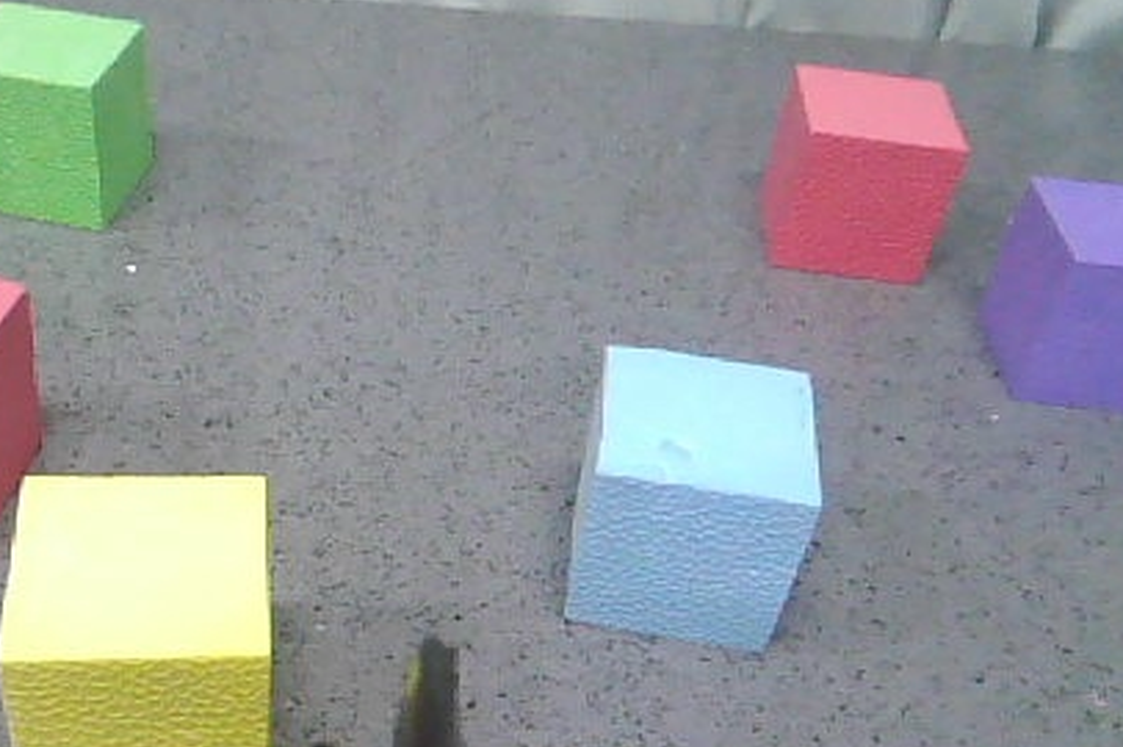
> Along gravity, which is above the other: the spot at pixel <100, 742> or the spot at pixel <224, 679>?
The spot at pixel <224, 679>
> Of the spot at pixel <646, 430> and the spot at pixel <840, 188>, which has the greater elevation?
The spot at pixel <646, 430>
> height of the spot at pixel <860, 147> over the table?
5.6cm
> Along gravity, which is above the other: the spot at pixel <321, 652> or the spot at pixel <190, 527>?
The spot at pixel <190, 527>
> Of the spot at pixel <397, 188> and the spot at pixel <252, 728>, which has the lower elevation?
The spot at pixel <397, 188>
